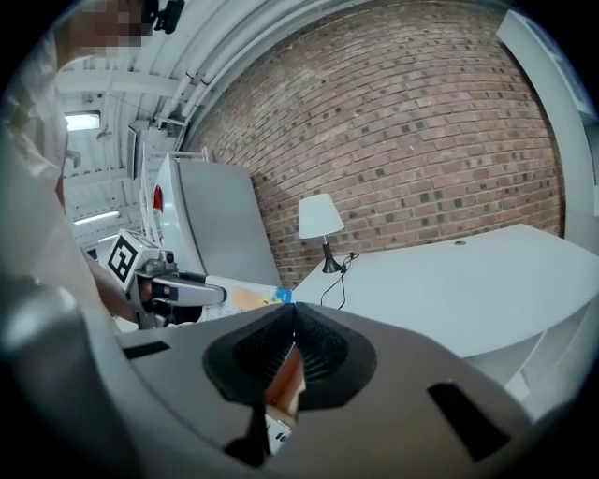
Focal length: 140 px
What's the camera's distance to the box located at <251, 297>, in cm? roughly 19.1 cm
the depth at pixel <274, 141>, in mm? roughly 877 mm
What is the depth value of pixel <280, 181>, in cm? roughly 93.3 cm
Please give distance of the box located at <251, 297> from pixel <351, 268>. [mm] roughly 548 mm
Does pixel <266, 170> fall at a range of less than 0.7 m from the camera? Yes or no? no
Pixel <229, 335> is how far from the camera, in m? roughly 0.051 m
